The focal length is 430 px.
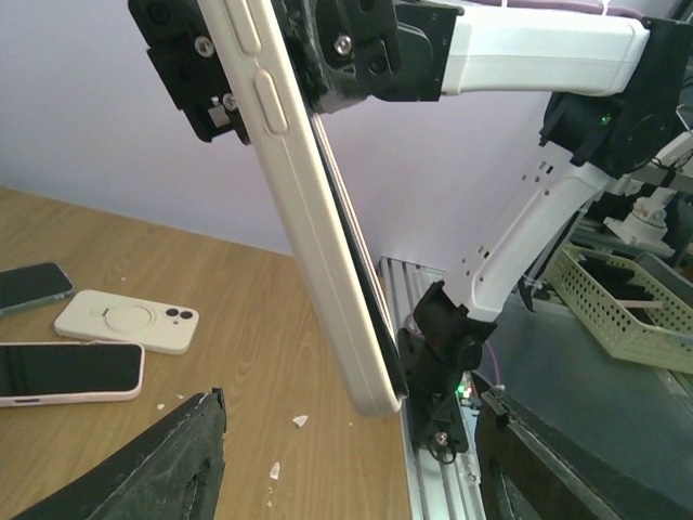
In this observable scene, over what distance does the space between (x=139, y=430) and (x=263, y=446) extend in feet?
0.406

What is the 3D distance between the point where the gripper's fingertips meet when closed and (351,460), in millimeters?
398

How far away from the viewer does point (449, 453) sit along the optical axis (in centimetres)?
49.1

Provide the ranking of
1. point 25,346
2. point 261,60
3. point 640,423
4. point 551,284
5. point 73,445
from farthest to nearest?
point 551,284, point 640,423, point 25,346, point 73,445, point 261,60

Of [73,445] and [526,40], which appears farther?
[73,445]

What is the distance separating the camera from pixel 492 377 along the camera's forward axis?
2.055ft

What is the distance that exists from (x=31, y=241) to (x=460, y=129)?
0.670 metres

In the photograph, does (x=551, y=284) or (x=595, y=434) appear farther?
(x=551, y=284)

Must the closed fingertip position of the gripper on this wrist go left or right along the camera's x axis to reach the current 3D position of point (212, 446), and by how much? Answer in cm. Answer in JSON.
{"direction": "left", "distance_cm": 2.8}

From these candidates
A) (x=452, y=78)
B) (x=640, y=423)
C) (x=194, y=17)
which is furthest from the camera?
(x=640, y=423)

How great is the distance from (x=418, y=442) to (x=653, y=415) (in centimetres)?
43.4

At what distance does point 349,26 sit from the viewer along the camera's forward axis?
0.560ft

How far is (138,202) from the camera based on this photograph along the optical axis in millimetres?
765

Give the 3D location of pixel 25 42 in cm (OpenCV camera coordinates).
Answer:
(-47.6, -33.0, 62.7)

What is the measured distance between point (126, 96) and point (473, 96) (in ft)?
1.808

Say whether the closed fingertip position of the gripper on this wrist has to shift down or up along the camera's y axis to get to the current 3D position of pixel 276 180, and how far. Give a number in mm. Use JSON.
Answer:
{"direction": "up", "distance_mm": 51}

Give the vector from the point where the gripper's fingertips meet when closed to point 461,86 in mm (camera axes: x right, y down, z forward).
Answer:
(80, -158, 198)

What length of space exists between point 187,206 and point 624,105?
2.185 ft

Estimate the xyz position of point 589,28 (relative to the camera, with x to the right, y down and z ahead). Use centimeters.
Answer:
(18.0, -17.4, 31.0)

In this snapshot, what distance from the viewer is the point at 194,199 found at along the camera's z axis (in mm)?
762

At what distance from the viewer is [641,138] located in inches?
14.35

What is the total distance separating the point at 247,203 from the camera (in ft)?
2.515

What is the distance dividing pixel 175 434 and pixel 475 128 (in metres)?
0.714

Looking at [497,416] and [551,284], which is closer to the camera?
[497,416]

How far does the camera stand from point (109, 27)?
0.617m

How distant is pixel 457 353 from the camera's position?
0.481 m

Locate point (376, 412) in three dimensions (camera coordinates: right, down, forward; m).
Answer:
(0.008, 0.037, 0.107)
